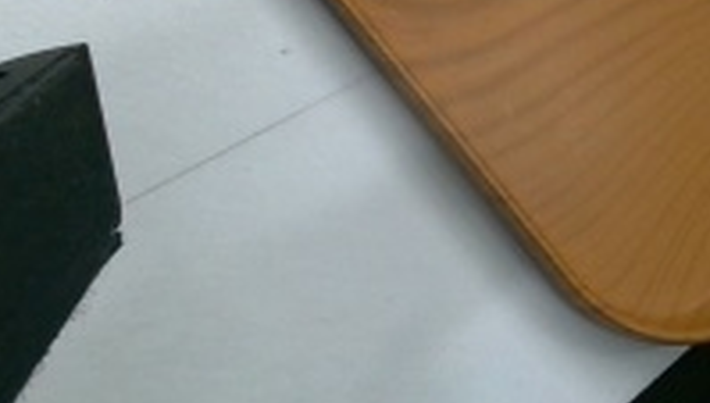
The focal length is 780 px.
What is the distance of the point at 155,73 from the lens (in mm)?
204

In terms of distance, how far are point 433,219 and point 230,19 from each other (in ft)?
0.258

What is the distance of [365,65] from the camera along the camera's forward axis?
0.700 feet

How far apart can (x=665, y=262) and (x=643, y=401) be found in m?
0.036

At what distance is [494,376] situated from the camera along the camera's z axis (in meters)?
0.181

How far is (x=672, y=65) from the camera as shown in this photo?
0.221m

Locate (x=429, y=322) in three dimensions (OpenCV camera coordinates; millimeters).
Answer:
(18, 28, 185)

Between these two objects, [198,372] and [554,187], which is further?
[554,187]

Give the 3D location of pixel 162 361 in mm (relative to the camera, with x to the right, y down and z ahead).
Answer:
(-41, 34, 175)

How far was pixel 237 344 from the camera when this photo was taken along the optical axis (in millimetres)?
178

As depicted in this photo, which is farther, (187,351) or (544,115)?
(544,115)

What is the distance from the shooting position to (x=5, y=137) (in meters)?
0.074

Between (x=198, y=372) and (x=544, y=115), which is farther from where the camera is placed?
(x=544, y=115)

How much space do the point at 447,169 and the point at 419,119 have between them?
1.6cm

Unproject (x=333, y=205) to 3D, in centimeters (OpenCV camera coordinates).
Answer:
(-0.5, 0.1, 19.5)

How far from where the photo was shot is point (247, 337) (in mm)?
179

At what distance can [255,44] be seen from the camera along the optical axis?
0.695 ft

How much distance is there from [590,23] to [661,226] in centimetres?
6.7

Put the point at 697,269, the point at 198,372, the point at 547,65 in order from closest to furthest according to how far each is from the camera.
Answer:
the point at 198,372
the point at 697,269
the point at 547,65

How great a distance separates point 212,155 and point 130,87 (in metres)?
0.028

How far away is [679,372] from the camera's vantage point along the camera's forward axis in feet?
0.621

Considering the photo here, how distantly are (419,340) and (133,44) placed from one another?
10.6cm

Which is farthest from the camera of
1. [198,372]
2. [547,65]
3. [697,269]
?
[547,65]
